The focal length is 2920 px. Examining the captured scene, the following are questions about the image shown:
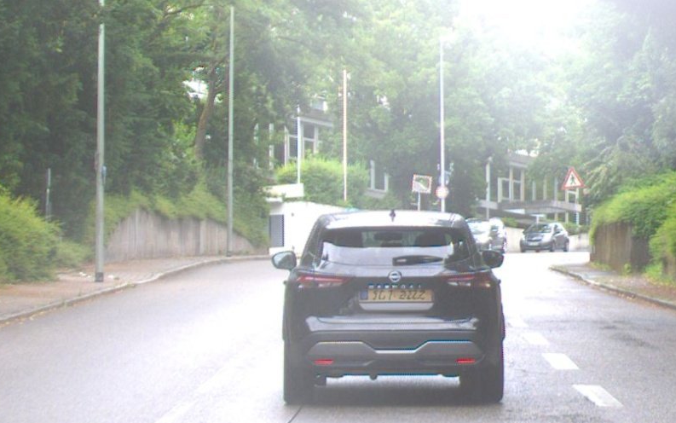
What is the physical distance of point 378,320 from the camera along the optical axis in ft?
75.6

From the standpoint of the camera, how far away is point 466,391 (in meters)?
23.0

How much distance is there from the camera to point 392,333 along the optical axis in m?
23.1

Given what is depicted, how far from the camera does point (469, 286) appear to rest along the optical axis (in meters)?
23.1

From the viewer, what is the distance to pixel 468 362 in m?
23.0

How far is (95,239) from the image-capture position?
7979 centimetres

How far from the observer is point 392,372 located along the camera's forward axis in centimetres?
2315

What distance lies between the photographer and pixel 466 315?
2308cm

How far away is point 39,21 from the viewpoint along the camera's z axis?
5052 centimetres
